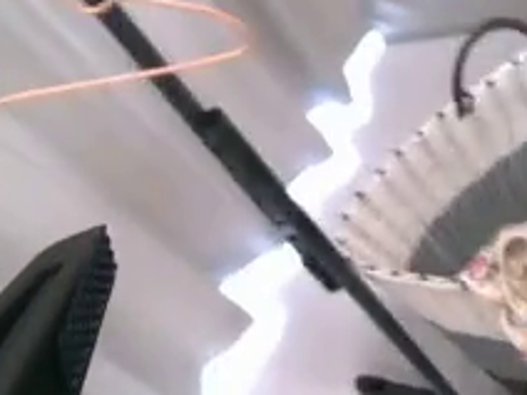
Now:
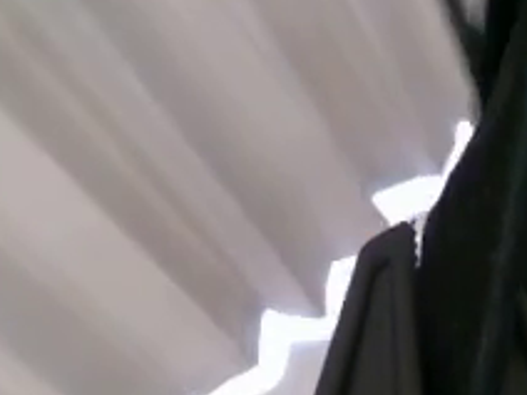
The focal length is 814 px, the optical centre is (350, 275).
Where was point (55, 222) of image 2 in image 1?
out of view
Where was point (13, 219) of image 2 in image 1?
out of view
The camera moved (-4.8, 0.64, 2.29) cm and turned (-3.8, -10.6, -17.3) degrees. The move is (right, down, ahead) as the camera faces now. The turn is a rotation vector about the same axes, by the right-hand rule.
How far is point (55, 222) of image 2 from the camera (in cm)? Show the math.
In image 1: out of view, so can't triangulate
Depth by eye ~ 113.2 cm
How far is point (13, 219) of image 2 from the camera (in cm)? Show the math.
In image 1: out of view, so can't triangulate
Depth by eye ~ 109.0 cm
